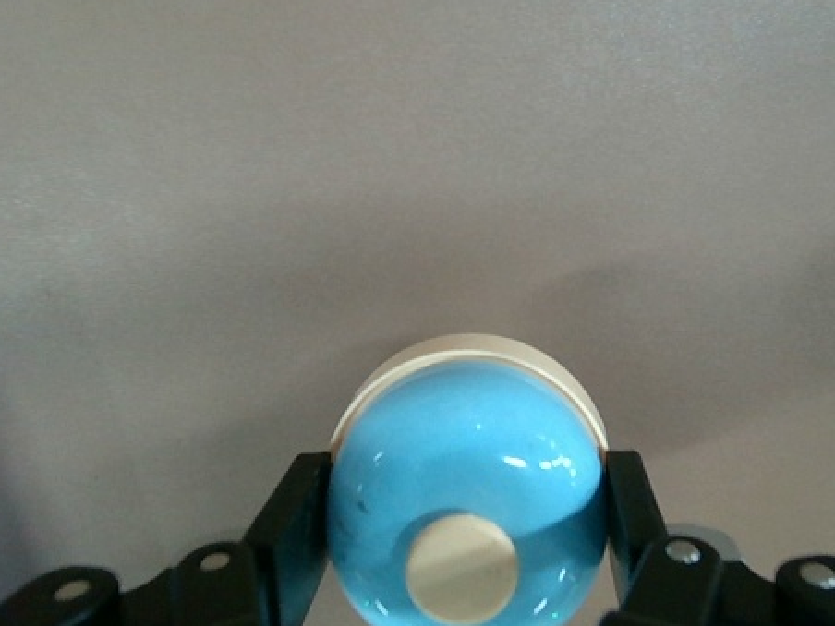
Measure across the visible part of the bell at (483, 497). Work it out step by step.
Physical size ≈ 5.0 cm
Edge pixels: (329, 495), (603, 500)
Apparent size = sqrt((603 - 329)^2 + (500 - 495)^2) = 274 px
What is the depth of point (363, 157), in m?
0.217
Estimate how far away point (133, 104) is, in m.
0.214
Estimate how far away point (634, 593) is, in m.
0.102
